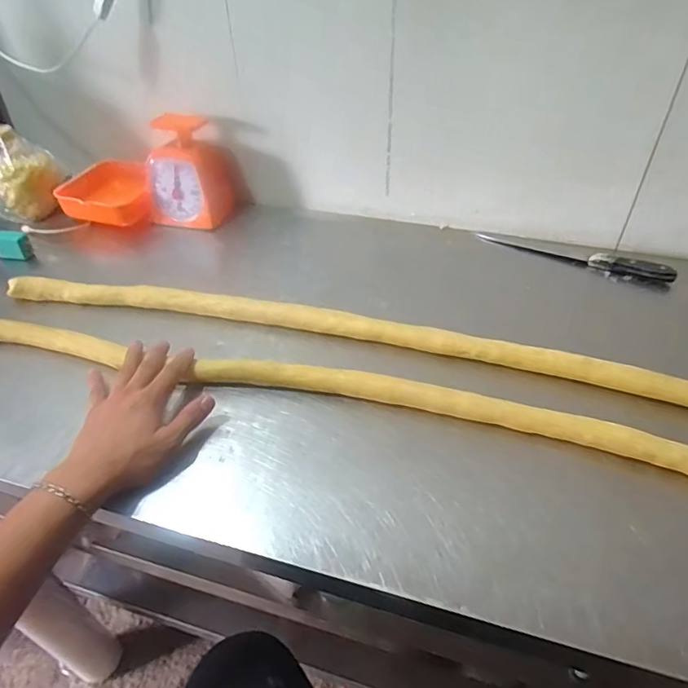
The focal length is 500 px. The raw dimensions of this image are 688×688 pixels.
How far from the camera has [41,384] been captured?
0.615 metres

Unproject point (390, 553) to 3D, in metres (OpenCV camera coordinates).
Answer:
(0.041, 0.185, 0.442)

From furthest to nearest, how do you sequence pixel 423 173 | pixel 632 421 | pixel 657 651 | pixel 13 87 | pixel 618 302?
pixel 13 87, pixel 423 173, pixel 618 302, pixel 632 421, pixel 657 651

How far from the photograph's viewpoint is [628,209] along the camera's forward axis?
28.98 inches

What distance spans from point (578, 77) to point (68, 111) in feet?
2.913

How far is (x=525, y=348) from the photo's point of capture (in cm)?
59.5

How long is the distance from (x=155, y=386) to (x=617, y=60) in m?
0.696

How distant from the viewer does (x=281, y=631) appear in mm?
1006

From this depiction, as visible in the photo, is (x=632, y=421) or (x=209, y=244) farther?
(x=209, y=244)

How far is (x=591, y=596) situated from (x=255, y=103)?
2.577 ft

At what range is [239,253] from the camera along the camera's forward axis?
0.816 meters

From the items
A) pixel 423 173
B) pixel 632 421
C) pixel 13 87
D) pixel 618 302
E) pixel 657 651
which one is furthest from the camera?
pixel 13 87

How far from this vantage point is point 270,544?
445 mm

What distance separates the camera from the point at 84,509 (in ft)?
1.455

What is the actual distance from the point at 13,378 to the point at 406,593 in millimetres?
535

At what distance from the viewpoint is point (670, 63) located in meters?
0.622

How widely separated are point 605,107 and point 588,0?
12.9cm

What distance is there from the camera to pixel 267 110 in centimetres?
80.8

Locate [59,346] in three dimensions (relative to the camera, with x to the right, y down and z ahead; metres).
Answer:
(-0.354, 0.004, 0.625)

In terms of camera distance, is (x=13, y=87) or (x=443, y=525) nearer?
(x=443, y=525)

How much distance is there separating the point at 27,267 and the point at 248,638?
2.138 ft

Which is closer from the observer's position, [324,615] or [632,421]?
[632,421]

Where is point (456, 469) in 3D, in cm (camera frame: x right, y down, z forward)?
(11.5, 12.8, 51.0)
